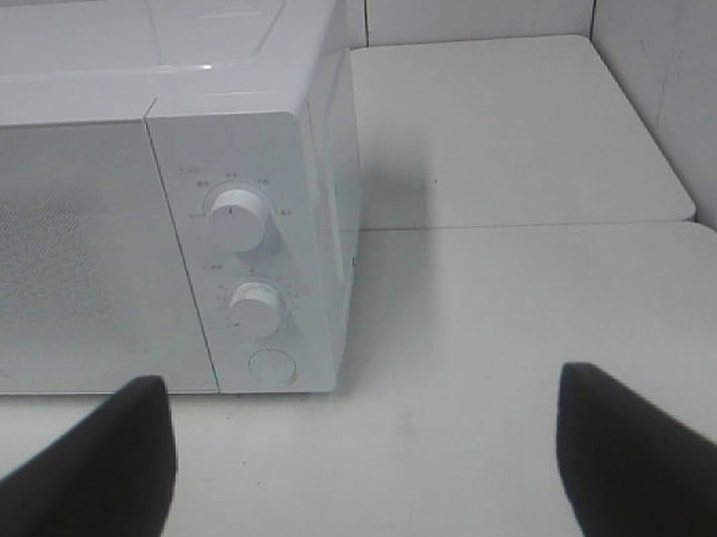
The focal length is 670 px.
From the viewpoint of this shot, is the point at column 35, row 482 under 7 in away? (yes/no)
Yes

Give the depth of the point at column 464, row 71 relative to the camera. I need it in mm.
1040 mm from the camera.

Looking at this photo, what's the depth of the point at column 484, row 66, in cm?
105.7 cm from the camera.

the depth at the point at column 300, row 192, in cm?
Depth: 41.2 cm.

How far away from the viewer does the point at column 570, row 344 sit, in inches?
Depth: 22.4 in.

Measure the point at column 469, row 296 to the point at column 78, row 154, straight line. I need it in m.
Straight line: 0.361 m.

